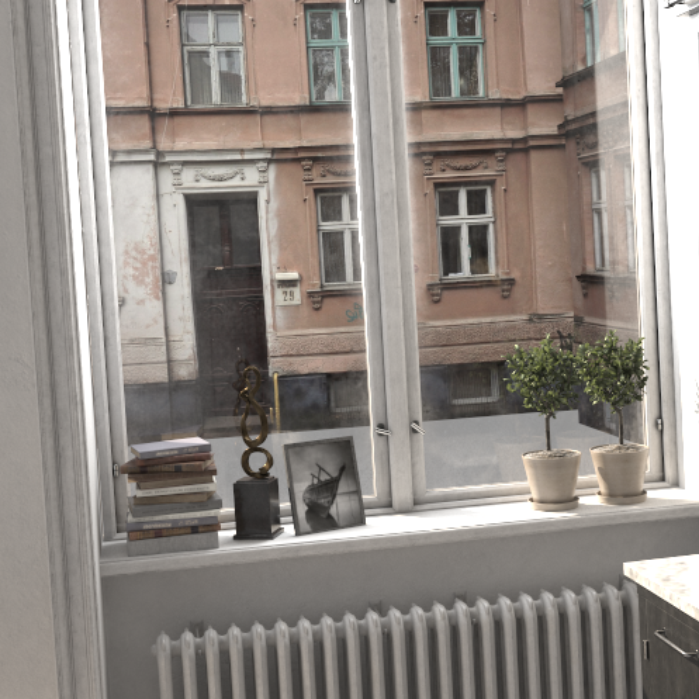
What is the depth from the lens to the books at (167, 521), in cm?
351.3
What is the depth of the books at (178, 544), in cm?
351.7
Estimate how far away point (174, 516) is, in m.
3.522
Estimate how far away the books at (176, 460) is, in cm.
351.9
